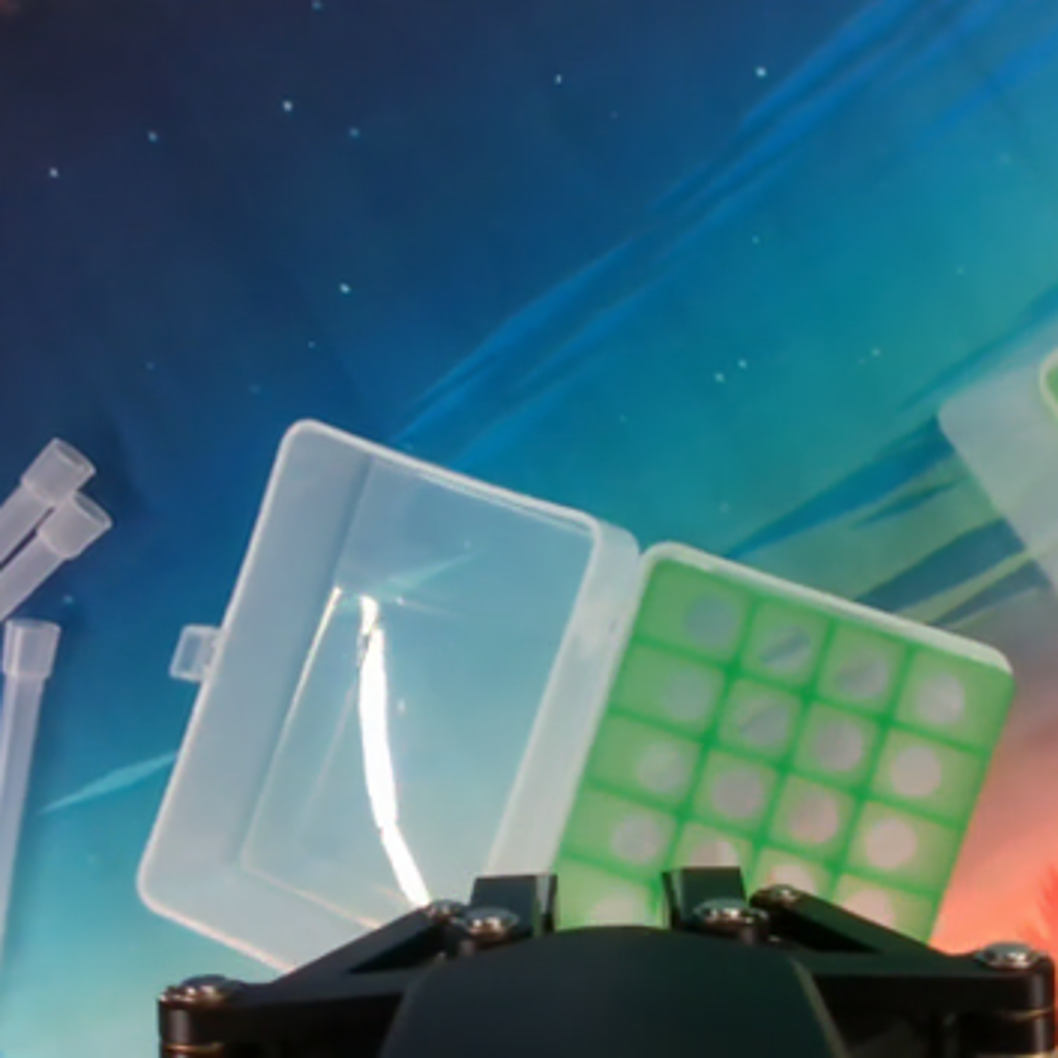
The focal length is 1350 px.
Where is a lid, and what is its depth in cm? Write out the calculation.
Location: (412, 648)
Edge pixels: (177, 654), (517, 770)
Apparent span = √((517 − 177)² + (770 − 654)²) = 359 px
Physical span ≈ 11.4 cm
Depth = focal length × physical span ÷ apparent span = 1350 × 11.4 ÷ 359 = 42.9 cm
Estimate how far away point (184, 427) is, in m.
0.43
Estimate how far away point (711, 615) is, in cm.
29.8
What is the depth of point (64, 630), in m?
0.43
